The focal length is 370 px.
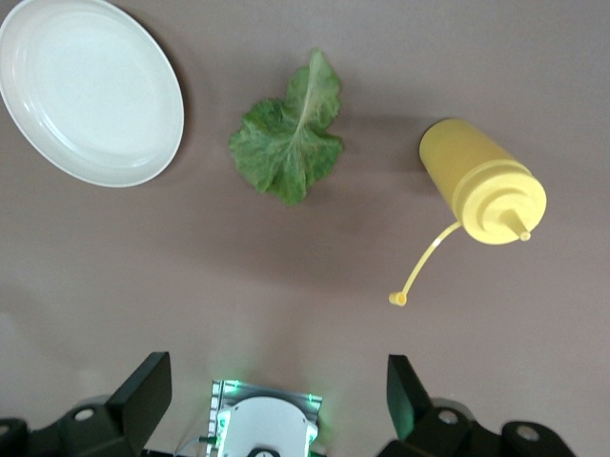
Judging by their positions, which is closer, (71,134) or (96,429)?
(96,429)

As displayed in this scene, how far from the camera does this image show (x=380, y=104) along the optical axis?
40.3 centimetres

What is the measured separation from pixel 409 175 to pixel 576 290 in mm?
301

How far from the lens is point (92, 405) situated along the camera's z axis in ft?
0.371

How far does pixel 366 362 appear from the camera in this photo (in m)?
0.602

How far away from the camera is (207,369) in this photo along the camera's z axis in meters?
0.634

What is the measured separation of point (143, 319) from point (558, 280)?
2.015ft

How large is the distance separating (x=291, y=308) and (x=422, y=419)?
457 millimetres

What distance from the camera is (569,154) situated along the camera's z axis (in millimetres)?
417

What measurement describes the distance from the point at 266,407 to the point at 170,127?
0.482 m

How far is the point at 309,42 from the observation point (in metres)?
0.377

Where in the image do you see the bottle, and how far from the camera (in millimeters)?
(482, 191), 275 millimeters

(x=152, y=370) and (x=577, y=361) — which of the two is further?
(x=577, y=361)

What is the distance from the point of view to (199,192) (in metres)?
0.469

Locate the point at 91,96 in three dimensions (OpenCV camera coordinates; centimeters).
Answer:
(-24.2, -15.0, 41.1)

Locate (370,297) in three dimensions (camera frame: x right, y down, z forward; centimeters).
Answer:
(9.1, 9.8, 53.5)

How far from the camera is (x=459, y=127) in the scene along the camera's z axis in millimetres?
377

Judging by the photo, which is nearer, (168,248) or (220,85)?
(220,85)
